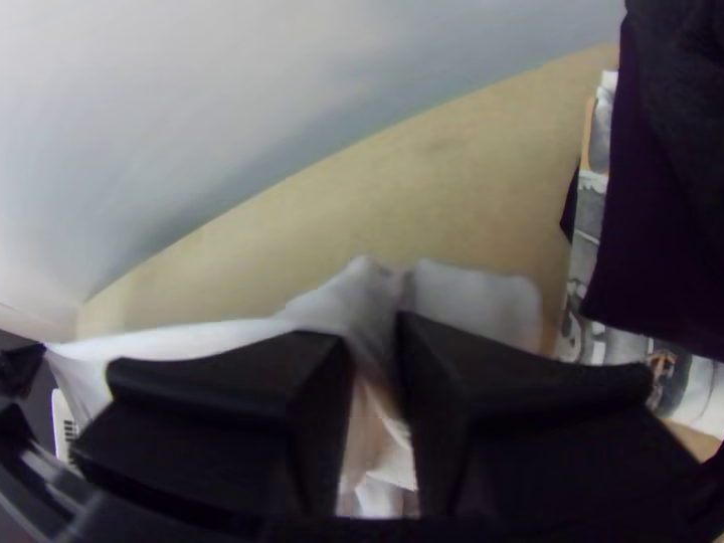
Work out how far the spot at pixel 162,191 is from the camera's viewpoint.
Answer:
36.8 cm.
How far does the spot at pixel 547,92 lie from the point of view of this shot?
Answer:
20.4 cm.
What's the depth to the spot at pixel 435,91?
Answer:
29.1 cm.
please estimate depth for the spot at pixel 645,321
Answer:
7.4 cm.
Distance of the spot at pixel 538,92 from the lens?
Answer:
20.8 cm.
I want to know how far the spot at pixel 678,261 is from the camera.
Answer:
6.3 cm.
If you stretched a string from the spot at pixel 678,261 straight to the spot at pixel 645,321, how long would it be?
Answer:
2.0 cm.
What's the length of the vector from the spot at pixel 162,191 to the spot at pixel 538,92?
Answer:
41.5 cm.
